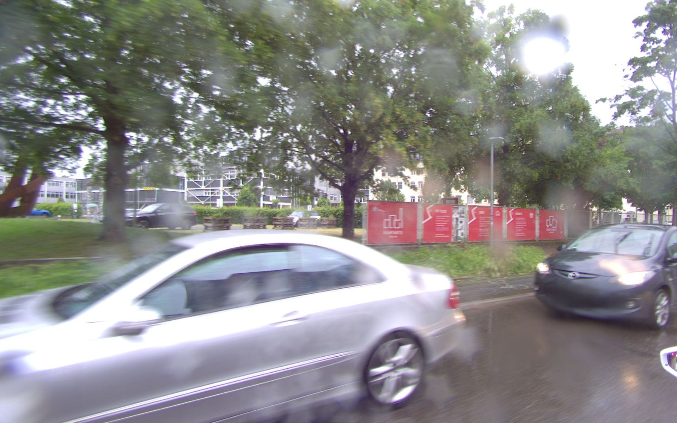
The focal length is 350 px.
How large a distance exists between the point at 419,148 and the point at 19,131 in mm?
11839

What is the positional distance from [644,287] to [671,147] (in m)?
13.2

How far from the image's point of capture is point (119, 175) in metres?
10.6

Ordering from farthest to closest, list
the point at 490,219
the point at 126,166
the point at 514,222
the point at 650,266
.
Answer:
the point at 514,222, the point at 490,219, the point at 126,166, the point at 650,266

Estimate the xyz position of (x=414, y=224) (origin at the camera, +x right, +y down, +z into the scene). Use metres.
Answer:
(2.78, 0.37, 13.10)

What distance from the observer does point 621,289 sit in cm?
491

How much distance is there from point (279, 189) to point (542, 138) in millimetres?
14907

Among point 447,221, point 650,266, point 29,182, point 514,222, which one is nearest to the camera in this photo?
point 650,266

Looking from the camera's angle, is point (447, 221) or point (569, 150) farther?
point (569, 150)

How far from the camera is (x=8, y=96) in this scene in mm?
10087

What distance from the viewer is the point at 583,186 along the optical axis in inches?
803

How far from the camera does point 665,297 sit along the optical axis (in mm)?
4825

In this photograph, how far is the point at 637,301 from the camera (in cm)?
487

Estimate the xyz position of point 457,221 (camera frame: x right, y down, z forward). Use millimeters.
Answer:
(4809, 315, 14311)

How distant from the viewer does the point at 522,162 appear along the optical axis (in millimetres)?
20357

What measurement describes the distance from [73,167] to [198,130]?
5450 mm

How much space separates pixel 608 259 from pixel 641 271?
0.42 metres

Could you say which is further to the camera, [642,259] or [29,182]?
[29,182]

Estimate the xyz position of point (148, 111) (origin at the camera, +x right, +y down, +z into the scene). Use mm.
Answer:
(-3377, -1740, 6105)

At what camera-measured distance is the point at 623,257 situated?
16.6ft

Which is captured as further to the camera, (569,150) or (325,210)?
(325,210)

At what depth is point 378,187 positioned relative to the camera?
17.3m

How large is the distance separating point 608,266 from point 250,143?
589 inches
